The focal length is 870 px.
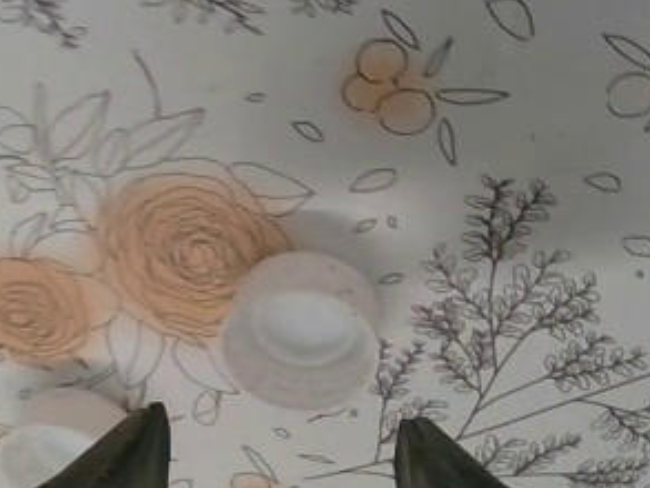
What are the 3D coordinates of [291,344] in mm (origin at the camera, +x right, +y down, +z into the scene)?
(-7, 20, 170)

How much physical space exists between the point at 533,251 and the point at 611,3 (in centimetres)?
4.6

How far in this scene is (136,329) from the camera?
0.606 ft

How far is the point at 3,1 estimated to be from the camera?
0.494ft

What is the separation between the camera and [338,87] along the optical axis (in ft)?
0.498

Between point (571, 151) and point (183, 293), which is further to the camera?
point (183, 293)

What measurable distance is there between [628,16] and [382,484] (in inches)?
4.49

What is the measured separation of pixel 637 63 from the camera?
0.473 ft

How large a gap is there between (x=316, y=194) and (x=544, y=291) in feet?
0.156

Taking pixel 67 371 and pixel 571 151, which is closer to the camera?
pixel 571 151

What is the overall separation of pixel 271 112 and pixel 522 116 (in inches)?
1.69

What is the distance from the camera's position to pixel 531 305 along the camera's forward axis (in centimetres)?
17.0

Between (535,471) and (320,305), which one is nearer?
(320,305)

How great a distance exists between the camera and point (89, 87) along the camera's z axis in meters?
0.157

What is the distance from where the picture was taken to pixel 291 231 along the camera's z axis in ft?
0.550

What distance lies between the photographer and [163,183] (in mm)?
165

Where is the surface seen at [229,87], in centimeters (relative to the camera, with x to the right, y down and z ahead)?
(-1.7, -2.7, 15.4)

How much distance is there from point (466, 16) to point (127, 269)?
8.2cm

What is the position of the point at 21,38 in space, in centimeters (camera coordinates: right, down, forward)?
(-5.3, -3.6, 15.4)

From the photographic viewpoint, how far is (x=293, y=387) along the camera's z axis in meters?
0.171

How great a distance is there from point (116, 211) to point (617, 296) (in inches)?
3.83
